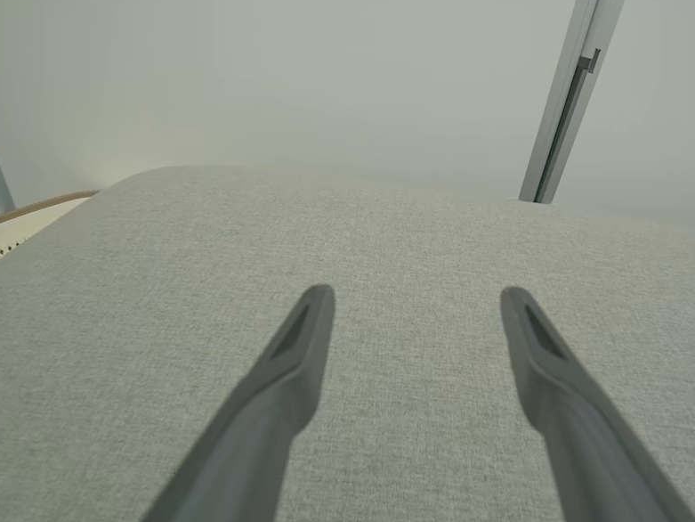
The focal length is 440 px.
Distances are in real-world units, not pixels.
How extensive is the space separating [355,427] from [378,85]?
24.03 inches

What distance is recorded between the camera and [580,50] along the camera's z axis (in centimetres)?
61.8

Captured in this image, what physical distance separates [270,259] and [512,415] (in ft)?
0.658

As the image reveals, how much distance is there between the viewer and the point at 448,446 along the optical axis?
206 millimetres

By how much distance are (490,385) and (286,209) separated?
24.9cm

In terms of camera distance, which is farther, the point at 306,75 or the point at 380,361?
the point at 306,75

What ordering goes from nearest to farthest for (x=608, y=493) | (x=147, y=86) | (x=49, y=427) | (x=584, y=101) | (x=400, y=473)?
(x=608, y=493), (x=400, y=473), (x=49, y=427), (x=584, y=101), (x=147, y=86)

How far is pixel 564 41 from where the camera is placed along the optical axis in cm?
61.0

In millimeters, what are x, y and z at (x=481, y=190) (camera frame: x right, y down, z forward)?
(240, -128, 762)

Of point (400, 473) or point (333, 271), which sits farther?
point (333, 271)

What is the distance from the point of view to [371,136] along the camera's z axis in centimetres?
75.3

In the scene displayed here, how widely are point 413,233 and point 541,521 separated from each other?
24.4 centimetres

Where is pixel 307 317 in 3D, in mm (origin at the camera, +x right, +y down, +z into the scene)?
(-8, 12, 94)

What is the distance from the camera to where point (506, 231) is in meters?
0.386

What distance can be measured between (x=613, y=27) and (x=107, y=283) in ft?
2.319

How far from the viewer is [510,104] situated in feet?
2.220

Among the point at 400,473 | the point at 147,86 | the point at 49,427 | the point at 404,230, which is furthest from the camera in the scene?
the point at 147,86

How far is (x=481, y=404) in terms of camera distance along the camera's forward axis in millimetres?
224

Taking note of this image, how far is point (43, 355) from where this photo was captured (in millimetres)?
262

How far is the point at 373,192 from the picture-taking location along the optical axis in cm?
46.3

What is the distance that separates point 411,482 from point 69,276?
10.45 inches

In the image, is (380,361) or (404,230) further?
(404,230)

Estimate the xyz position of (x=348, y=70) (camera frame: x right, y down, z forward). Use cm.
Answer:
(0.3, -29.8, 70.3)
